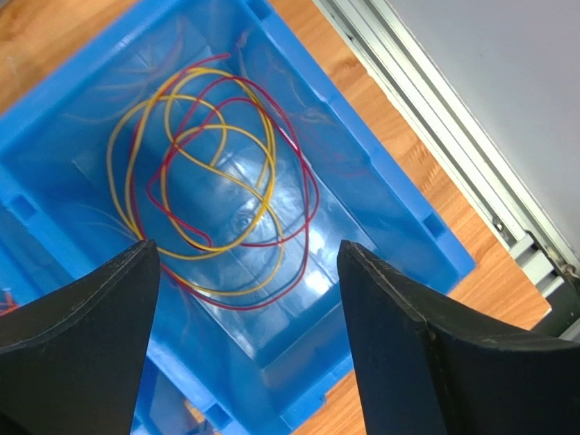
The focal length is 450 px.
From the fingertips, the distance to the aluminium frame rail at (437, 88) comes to 29 centimetres.
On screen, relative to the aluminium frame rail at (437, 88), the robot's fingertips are lower.
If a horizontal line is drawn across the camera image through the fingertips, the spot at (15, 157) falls above it.
